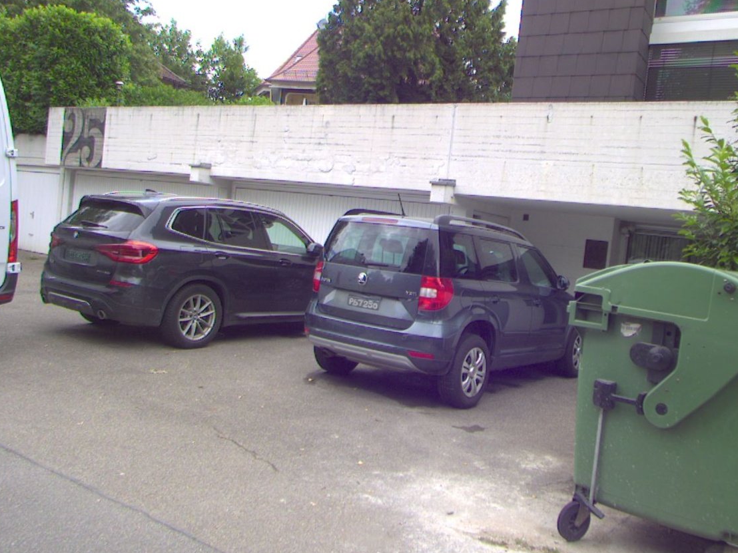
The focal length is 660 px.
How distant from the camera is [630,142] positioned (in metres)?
8.31

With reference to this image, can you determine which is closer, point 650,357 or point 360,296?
point 650,357

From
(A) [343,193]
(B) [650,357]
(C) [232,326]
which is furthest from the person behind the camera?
(A) [343,193]

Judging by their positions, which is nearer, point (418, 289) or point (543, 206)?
point (418, 289)

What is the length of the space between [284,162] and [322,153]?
902mm

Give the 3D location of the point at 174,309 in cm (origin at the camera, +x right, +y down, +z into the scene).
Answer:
(-205, 34, 721)

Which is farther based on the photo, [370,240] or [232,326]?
[232,326]

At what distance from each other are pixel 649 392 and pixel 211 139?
11186 millimetres

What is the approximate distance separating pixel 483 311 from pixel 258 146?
24.5 feet

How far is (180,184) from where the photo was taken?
47.2ft

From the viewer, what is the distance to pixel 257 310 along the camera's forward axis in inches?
320

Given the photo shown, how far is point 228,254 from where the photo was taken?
775 centimetres

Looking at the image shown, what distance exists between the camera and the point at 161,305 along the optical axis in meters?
7.04

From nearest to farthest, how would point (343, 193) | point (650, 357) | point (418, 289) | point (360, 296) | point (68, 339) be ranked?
point (650, 357) < point (418, 289) < point (360, 296) < point (68, 339) < point (343, 193)

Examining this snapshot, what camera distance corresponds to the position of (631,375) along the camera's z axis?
122 inches

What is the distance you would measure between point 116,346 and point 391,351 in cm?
328

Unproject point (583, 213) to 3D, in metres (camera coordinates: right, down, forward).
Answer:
(3.52, -0.99, 10.53)

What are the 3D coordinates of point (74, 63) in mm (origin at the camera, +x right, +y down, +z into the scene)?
(-6884, -4836, 16038)

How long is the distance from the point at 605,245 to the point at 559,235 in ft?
2.72

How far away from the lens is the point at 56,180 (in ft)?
56.2

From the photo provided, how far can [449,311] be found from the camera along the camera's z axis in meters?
5.64

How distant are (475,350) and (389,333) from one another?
0.83 meters

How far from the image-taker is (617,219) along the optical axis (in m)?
10.7
